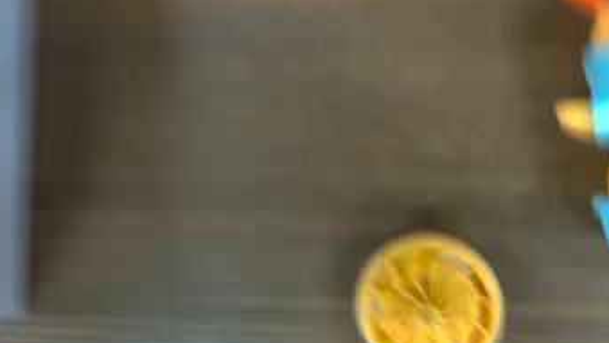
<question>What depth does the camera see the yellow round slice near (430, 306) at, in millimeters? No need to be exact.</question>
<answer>197 mm</answer>
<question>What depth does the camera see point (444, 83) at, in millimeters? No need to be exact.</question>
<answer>219 mm</answer>
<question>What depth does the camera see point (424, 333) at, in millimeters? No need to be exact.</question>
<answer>198 mm</answer>
